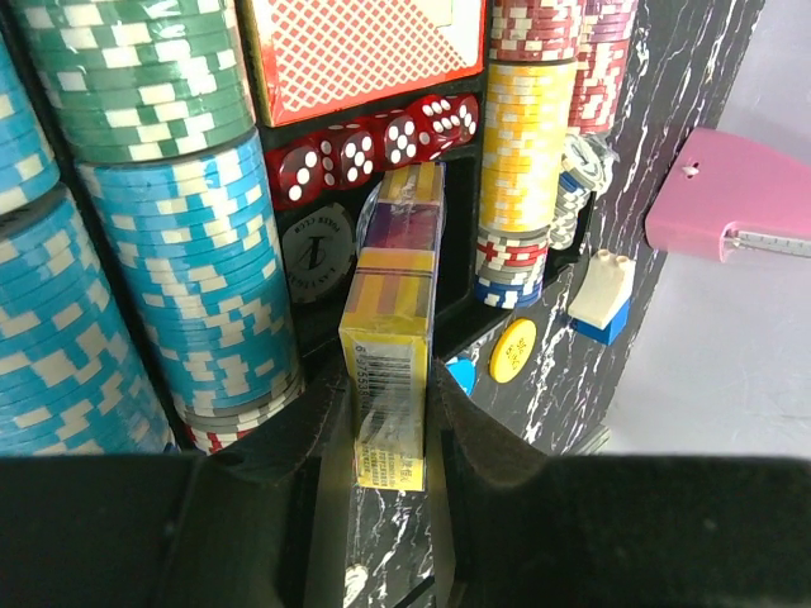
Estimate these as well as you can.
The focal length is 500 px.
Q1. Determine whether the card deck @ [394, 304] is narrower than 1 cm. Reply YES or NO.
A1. NO

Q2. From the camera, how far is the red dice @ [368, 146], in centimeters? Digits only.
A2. 15.7

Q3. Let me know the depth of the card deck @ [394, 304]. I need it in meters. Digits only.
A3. 0.118

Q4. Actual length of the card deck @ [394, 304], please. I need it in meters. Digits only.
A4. 0.102

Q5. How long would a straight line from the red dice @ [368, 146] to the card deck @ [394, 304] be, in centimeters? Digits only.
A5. 6.4

